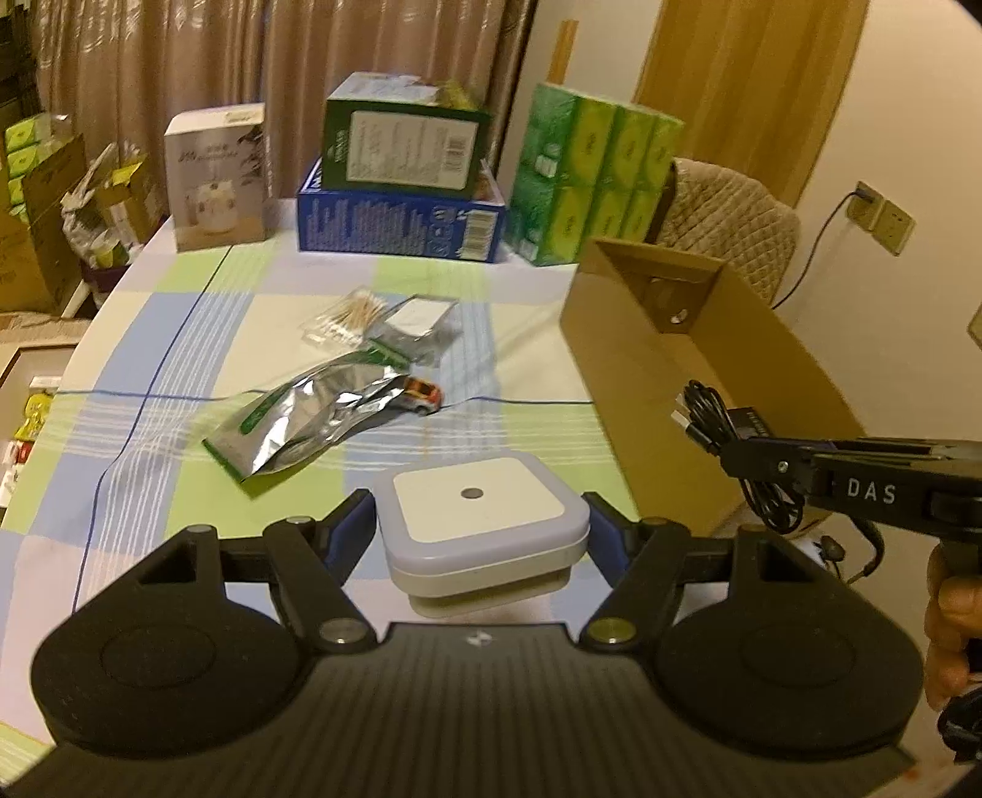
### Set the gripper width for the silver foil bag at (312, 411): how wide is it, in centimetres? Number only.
6.5

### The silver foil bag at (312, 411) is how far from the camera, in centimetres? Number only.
36.4

